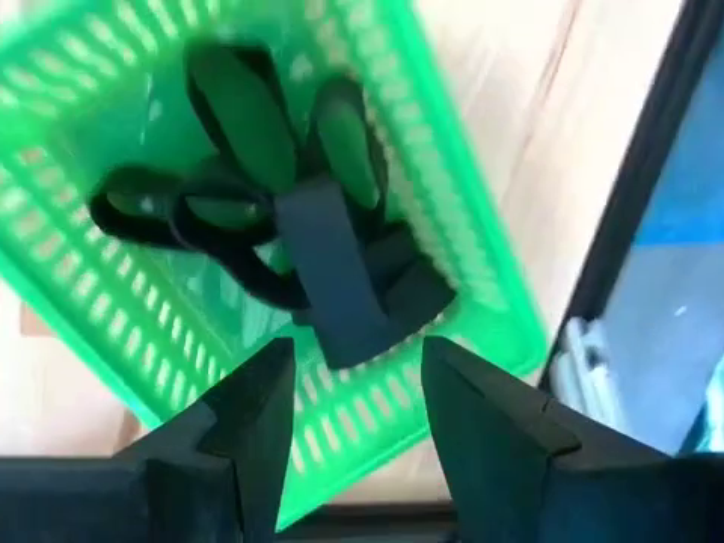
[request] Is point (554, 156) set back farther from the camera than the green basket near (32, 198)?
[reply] Yep.
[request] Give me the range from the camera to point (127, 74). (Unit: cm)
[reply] ~13.9cm.
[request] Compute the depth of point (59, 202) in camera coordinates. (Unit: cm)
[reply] ~13.4cm.
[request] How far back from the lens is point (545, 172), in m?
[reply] ~0.206m.
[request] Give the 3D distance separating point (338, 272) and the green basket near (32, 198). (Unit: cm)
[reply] ~8.9cm.
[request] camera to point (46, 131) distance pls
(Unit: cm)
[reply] ~13.8cm.
